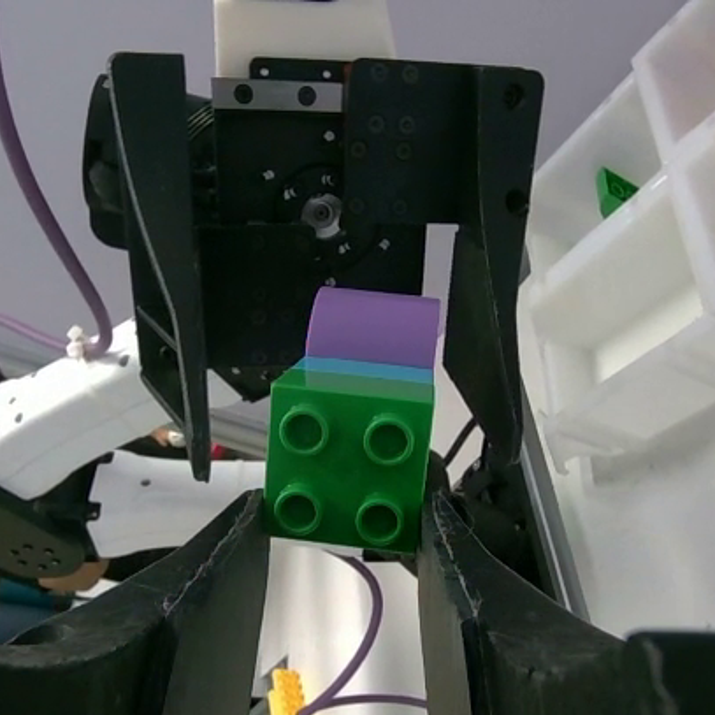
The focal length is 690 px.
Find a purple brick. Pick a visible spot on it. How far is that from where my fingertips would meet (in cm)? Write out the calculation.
Where the fingertips would meet: at (343, 504), depth ≈ 14.9 cm
Purple brick: at (364, 325), depth ≈ 16.7 cm
Ahead = object depth - fingertip depth = 16.7 - 14.9 = 1.8 cm
Right of the fingertips ≈ 0.4 cm
Down from the fingertips ≈ -4.1 cm
Straight-line distance = sqrt(ahead^2 + right^2 + down^2) = sqrt(1.8^2 + 0.4^2 + (-4.1)^2) = 4.5 cm
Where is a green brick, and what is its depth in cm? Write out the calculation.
Location: (348, 434)
Opposite edges: (269, 451), (425, 468)
Apparent span = sqrt((425 - 269)^2 + (468 - 451)^2) = 157 px
True span ≈ 3.0 cm
Depth = focal length * true span / apparent span = 690 * 3.0 / 157 = 13.2 cm
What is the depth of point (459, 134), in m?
0.222
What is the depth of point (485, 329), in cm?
20.4
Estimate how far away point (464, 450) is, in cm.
69.0
